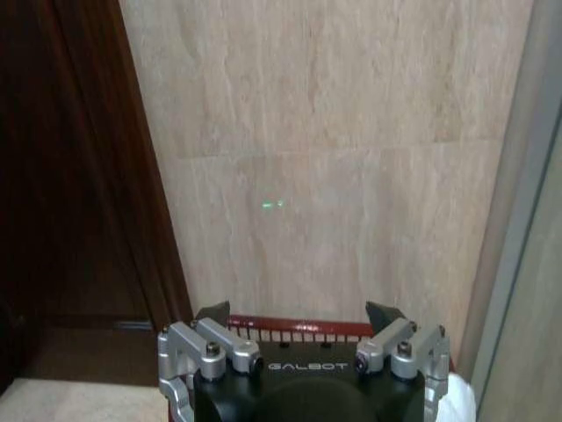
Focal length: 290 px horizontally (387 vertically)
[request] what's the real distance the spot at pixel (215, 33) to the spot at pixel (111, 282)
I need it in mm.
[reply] ~573 mm
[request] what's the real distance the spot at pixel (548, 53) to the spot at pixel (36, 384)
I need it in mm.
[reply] ~1347 mm
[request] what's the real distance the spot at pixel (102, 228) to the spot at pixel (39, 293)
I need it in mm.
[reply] ~322 mm
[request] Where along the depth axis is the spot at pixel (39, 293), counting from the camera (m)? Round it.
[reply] ~0.77 m
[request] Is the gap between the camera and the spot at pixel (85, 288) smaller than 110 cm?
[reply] yes
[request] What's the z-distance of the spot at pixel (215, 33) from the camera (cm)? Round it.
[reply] ~35 cm
